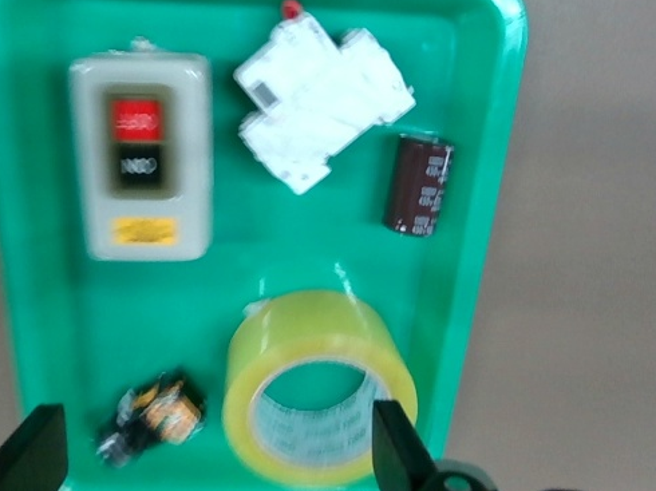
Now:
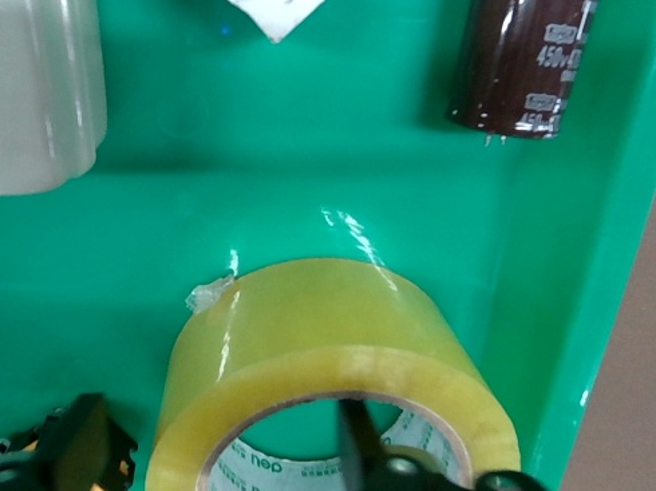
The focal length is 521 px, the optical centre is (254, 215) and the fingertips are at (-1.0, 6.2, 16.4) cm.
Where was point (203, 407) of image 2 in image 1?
[255, 363]
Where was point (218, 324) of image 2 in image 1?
[261, 322]
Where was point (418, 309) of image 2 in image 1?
[368, 317]
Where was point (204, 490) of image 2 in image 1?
[253, 409]
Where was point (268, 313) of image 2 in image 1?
[288, 317]
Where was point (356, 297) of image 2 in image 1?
[335, 309]
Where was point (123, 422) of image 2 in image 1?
[198, 381]
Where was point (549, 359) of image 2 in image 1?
[439, 347]
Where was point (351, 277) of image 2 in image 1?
[333, 299]
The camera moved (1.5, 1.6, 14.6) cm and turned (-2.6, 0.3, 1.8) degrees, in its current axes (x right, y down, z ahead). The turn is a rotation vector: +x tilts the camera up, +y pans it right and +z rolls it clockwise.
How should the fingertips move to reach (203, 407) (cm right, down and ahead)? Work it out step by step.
Match in image 1: (255, 363)
Lens distortion: small
Without the rotation = (255, 363) rotated by (2.6, -0.3, -1.8) degrees = (257, 338)
Shift in y = 338 - 407 = -69 px
Pixels from centre = 338 - 215 = 123 px
Depth = (focal length × move down - pixels from centre × move ahead) / shift = (521 × 1.6 - 123 × 14.6) / (-69) = (833.6 - 1795.8) / (-69) = -962.2 / (-69) = 13.9 cm
Right of the camera = (x - centre x) × depth / focal length = (203 - 254) × 13.9 / 521 = -1.4 cm
Down from the camera = (y - centre y) × depth / focal length = (407 - 215) × 13.9 / 521 = 5.1 cm
From the fingertips = (right, down, depth) - fingertips = (-1.4, 5.1, 13.9) - (-1.0, 6.2, 16.4) = (-0.4, -1.1, -2.5) cm
Between the fingers? maybe
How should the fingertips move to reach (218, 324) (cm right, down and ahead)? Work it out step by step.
Match in image 1: (261, 322)
Lens distortion: small
Without the rotation = (261, 322) rotated by (2.6, -0.3, -1.8) degrees = (261, 297)
Shift in x = 261 - 218 = 43 px
Pixels from centre = 261 - 254 = 7 px
Depth = (focal length × move right - pixels from centre × move ahead) / shift = (521 × 1.5 - 7 × 14.6) / 43 = (781.5 - 102.2) / 43 = 679.3 / 43 = 15.8 cm
Right of the camera = (x - centre x) × depth / focal length = (218 - 254) × 15.8 / 521 = -1.1 cm
Down from the camera = (y - centre y) × depth / focal length = (324 - 215) × 15.8 / 521 = 3.3 cm
From the fingertips = (right, down, depth) - fingertips = (-1.1, 3.3, 15.8) - (-1.0, 6.2, 16.4) = (-0.1, -2.9, -0.6) cm
Between the fingers? no
